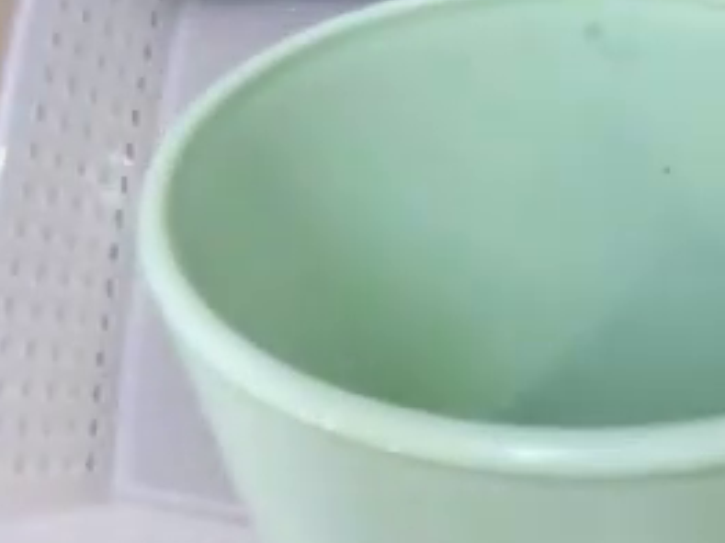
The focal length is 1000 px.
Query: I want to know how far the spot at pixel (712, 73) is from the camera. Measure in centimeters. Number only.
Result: 10.8
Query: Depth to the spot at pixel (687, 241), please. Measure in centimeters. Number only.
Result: 11.9
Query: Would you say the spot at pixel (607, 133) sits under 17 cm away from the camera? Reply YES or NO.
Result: YES
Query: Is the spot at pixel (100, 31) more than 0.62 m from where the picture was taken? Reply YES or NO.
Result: NO
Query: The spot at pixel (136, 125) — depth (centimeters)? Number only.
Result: 34.1
